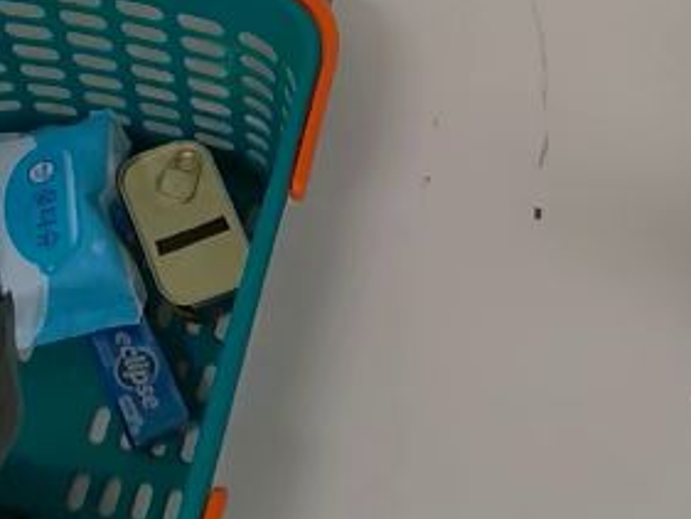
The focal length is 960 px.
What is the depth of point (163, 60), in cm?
54.6
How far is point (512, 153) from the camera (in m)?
0.499
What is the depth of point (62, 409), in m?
0.556
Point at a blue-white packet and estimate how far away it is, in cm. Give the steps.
Location: (55, 254)
Endpoints: (48, 128), (69, 336)
Size in pixels = sqrt((69 - 48)**2 + (336 - 128)**2) = 209 px
Physical size ~ 12.5 cm
Distance = focal length * physical size / size in pixels = 960 * 12.5 / 209 = 57.4 cm
